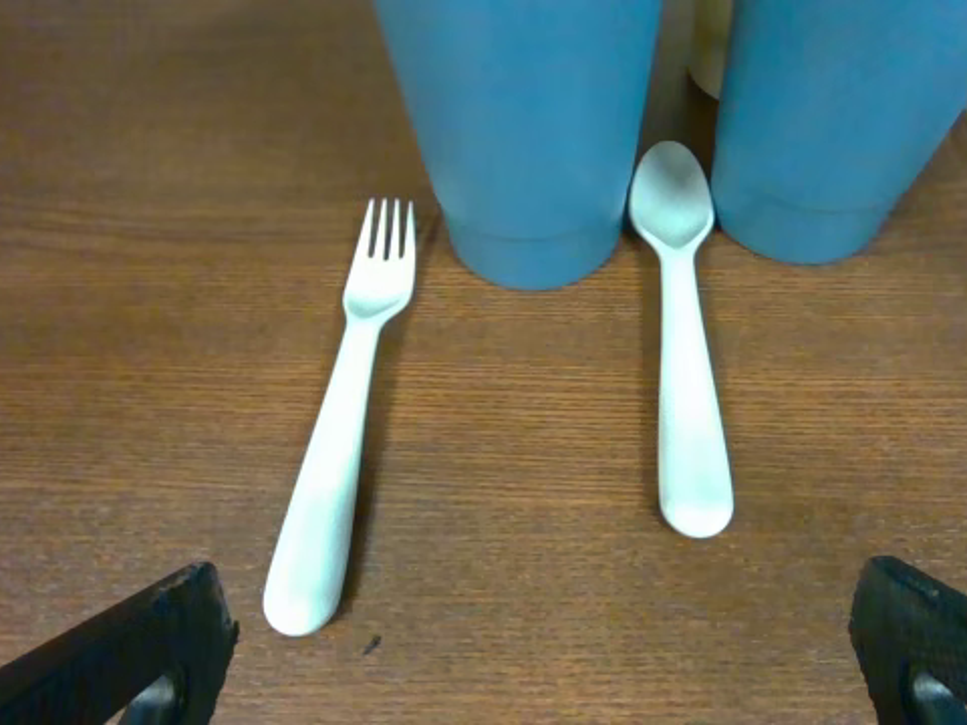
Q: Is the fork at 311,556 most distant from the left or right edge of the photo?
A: right
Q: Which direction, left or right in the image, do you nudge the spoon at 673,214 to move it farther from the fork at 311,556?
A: right
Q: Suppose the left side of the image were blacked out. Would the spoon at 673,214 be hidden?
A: no
